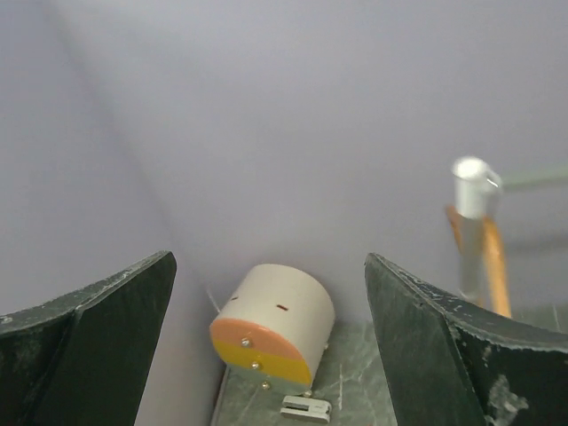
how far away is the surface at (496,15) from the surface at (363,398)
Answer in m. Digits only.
0.734
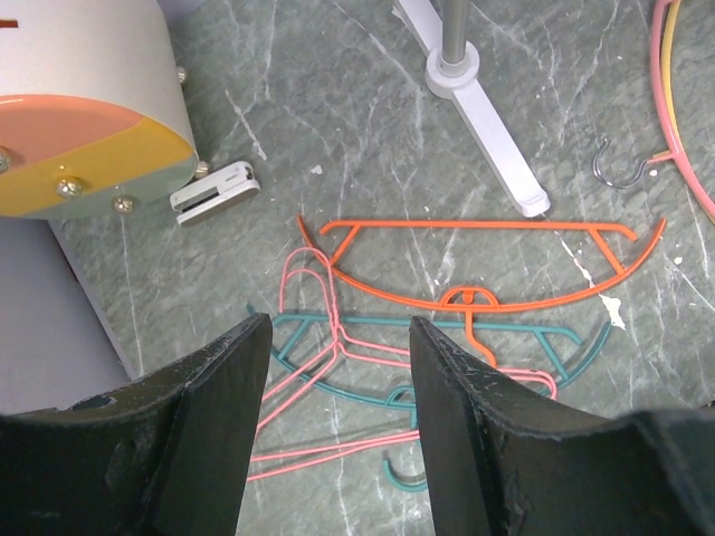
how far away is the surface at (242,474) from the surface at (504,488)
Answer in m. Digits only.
0.080
